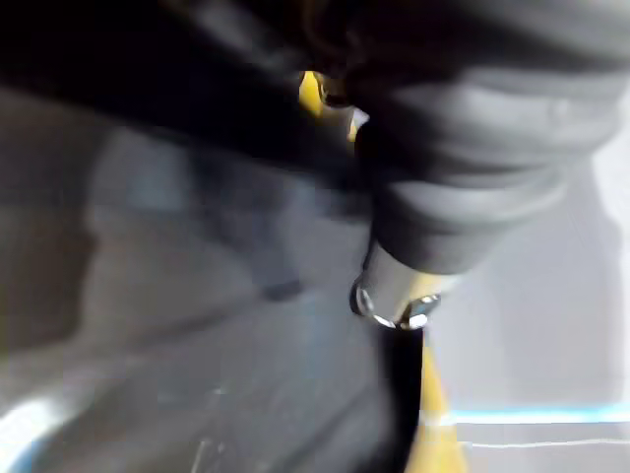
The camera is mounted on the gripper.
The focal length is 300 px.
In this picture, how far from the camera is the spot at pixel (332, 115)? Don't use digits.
five inches

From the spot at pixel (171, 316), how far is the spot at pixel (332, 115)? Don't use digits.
four inches

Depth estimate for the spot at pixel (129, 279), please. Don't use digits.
three inches

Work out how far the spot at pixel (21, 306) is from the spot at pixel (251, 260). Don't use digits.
two inches

